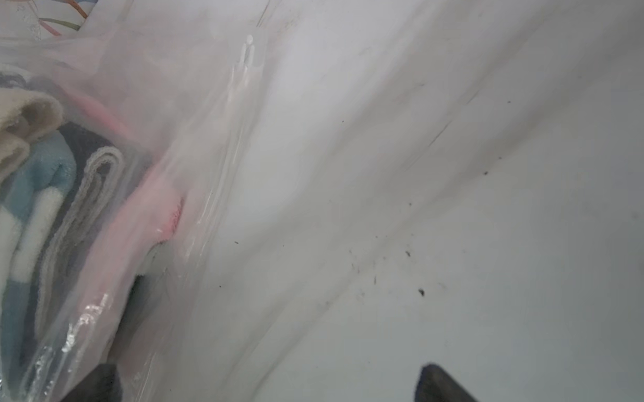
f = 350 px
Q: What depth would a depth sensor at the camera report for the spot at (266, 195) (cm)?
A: 23.2 cm.
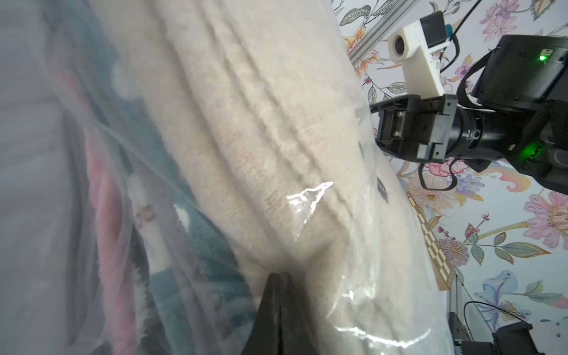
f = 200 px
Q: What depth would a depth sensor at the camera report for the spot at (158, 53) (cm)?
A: 7.6 cm.
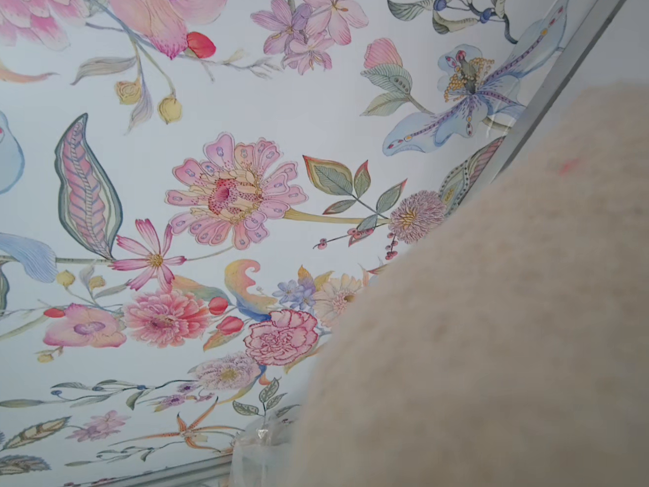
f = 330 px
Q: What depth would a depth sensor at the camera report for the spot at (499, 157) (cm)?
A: 40.0 cm.
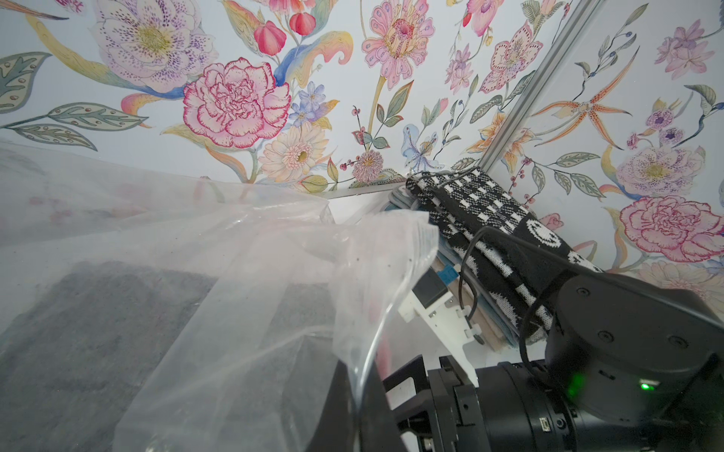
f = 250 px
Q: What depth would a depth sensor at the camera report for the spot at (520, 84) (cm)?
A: 69.9 cm.
